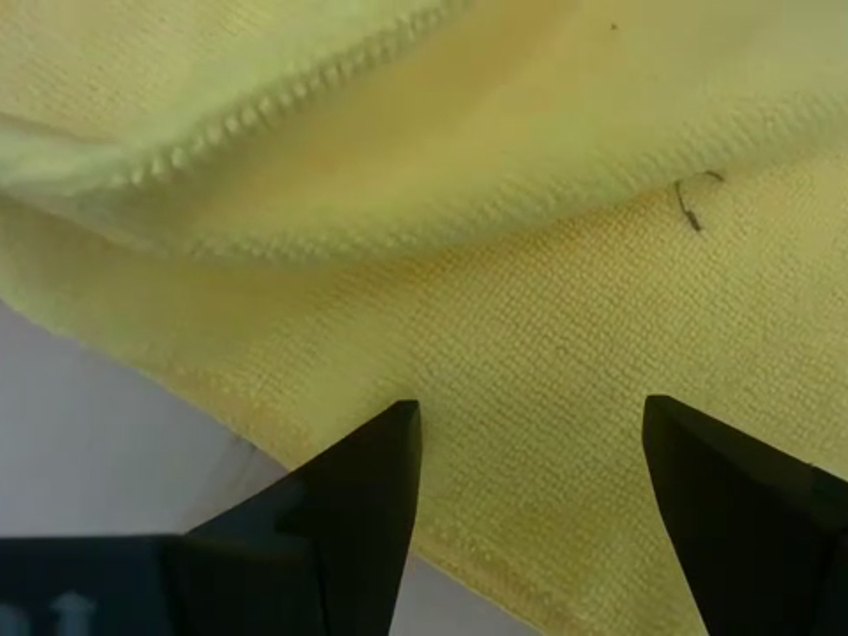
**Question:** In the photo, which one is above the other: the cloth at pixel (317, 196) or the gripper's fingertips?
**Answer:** the cloth at pixel (317, 196)

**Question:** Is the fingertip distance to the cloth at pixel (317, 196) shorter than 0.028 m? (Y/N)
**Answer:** N

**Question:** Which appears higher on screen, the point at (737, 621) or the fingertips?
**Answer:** the fingertips

